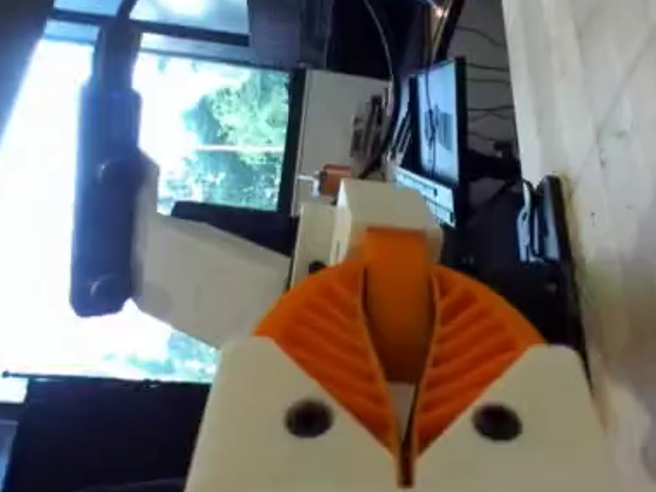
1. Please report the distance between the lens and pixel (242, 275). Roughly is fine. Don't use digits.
One foot
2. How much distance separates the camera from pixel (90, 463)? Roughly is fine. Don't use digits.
Six feet
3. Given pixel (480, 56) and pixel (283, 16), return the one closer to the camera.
Pixel (283, 16)
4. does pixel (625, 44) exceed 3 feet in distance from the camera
No
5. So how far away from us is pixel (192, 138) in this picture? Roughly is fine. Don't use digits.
Ten feet
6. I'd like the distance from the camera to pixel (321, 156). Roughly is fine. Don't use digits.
Eight feet
